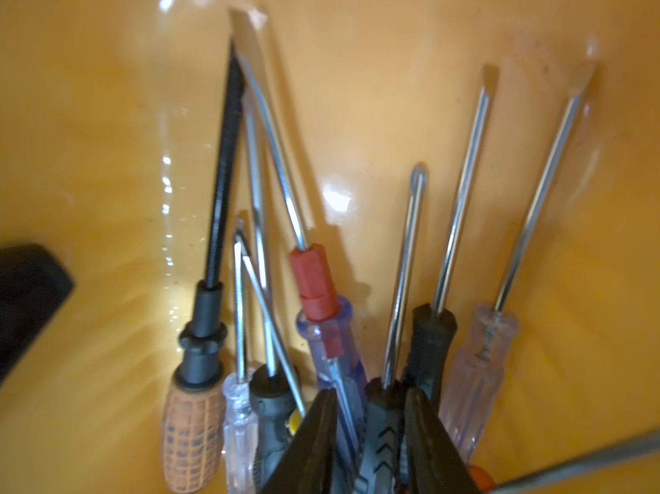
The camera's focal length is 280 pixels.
the screwdriver at 464,432 side relative to gripper (left/right) ... right
EE vertical move in image to aim at the screwdriver at 464,432 ... down
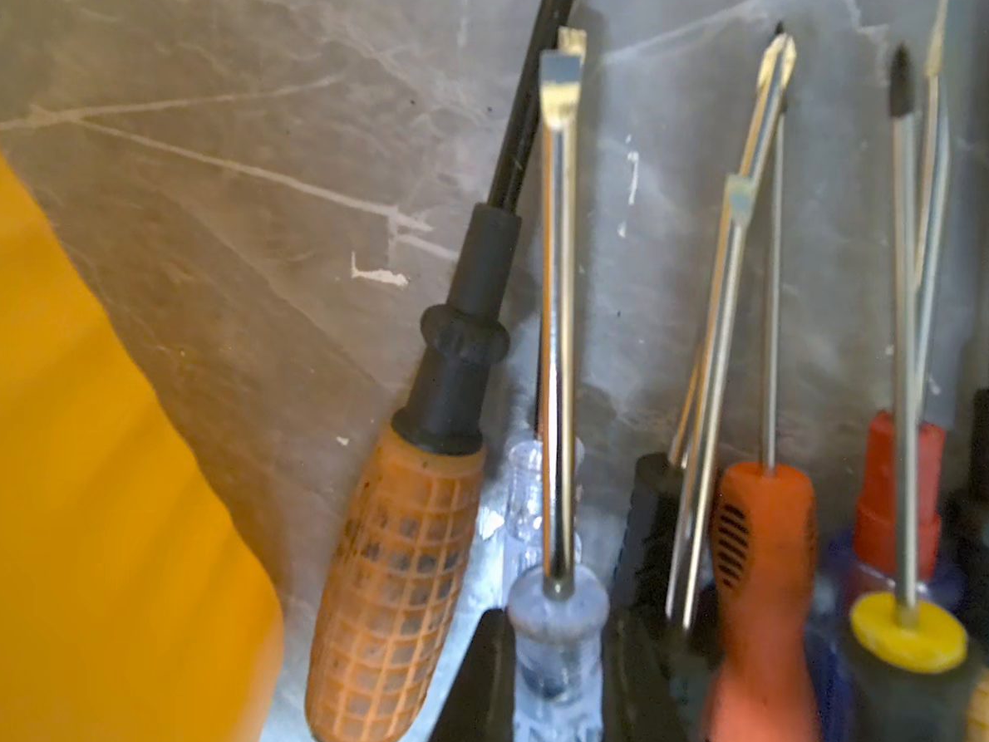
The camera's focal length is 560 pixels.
the screwdriver at 393,585 side relative to gripper (left/right) ... left
